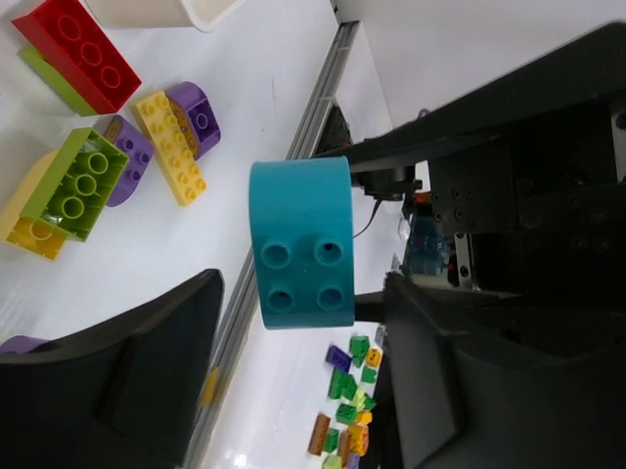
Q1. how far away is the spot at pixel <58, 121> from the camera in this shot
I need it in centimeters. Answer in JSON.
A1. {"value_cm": 25}

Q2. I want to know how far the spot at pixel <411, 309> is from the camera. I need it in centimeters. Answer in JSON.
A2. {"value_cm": 10}

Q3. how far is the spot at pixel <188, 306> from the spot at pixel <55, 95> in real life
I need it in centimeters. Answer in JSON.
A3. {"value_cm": 22}

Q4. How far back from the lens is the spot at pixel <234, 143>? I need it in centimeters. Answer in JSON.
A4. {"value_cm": 41}

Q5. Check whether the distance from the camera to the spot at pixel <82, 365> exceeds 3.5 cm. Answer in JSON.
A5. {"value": true}

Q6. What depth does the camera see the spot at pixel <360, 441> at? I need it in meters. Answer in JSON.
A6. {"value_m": 0.79}

